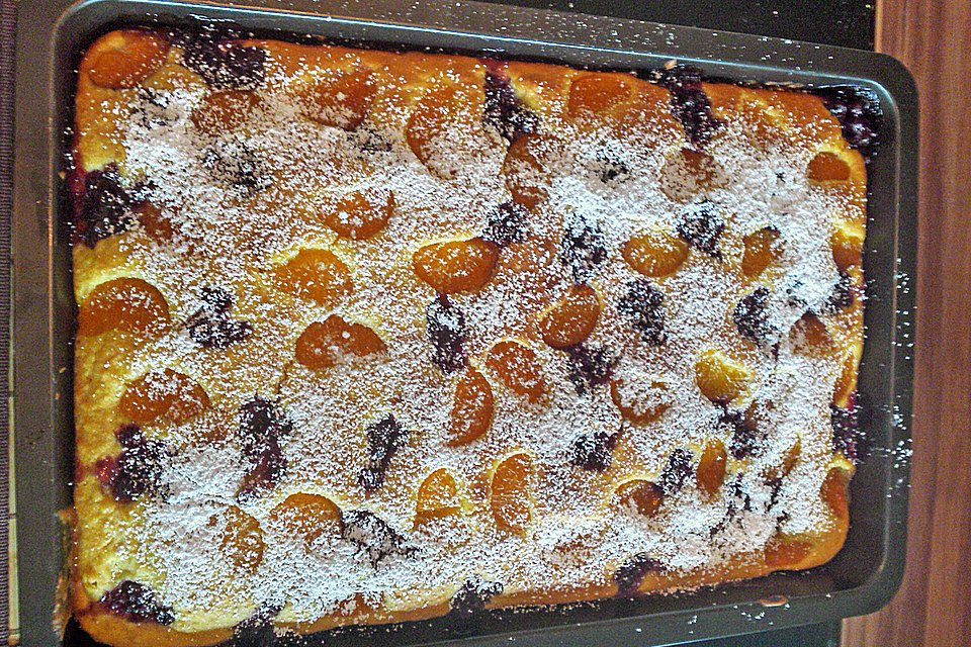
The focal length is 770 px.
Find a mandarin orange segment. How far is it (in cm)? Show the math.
Location: (123, 308)
Opposite edges: (78, 312), (168, 305)
Span in pixels = sqrt((168 - 78)^2 + (312 - 305)^2) = 90 px
True span: about 3.9 cm
Depth = focal length * true span / span in pixels = 770 * 3.9 / 90 = 33.4 cm
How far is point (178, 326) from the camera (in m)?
0.34
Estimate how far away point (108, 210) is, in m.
0.33
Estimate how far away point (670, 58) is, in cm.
36.2
